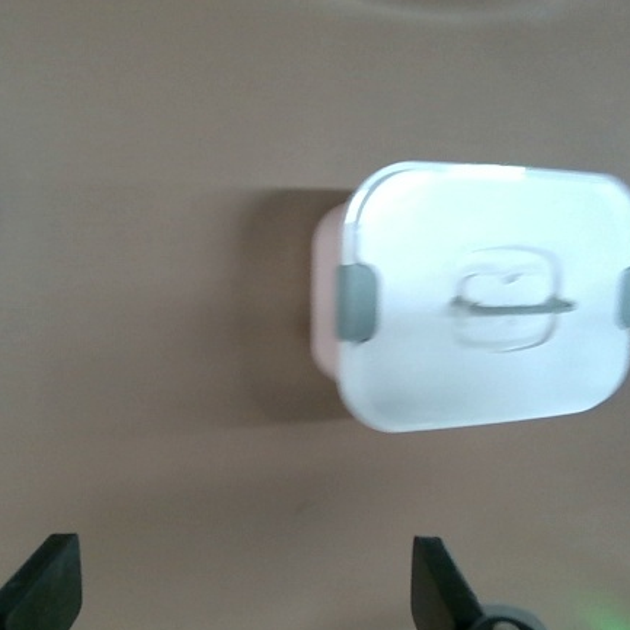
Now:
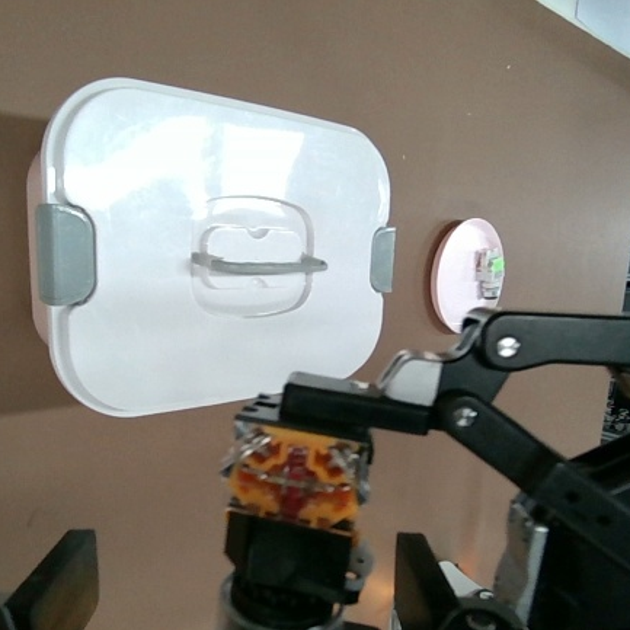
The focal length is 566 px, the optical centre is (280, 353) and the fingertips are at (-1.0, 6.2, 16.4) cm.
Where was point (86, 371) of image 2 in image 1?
[363, 394]
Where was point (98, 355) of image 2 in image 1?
[374, 382]
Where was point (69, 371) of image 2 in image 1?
[351, 394]
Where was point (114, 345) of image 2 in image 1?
[387, 374]
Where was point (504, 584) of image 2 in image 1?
out of view
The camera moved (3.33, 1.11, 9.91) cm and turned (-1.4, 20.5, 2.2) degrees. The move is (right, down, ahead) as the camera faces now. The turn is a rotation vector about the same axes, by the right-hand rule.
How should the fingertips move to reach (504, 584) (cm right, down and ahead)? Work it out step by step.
Same point in image 1: out of view, so can't triangulate
Depth by eye ≈ 18.5 cm
Right of the camera = (x - centre x) · depth / focal length = (504 - 280) · 18.5 / 566 = 7.3 cm
Down from the camera = (y - centre y) · depth / focal length = (584 - 353) · 18.5 / 566 = 7.6 cm
From the fingertips = (right, down, depth) - fingertips = (7.3, 7.6, 18.5) - (-1.0, 6.2, 16.4) = (8.3, 1.4, 2.1) cm
Would closing now pinch that exact spot? no
